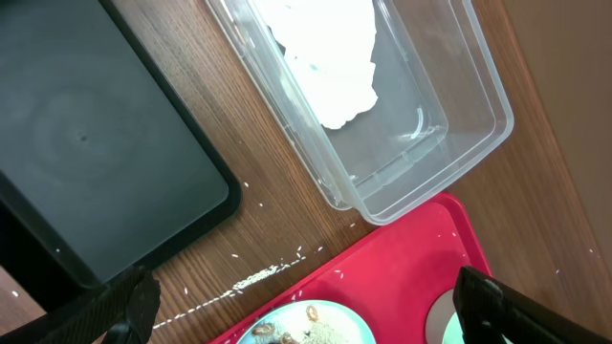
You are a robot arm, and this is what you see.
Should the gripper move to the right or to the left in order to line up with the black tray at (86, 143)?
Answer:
left
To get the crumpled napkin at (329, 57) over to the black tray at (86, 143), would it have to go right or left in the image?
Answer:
left
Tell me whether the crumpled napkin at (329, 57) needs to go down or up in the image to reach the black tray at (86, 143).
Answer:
down
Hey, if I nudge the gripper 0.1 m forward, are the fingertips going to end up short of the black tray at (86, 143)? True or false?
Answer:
true
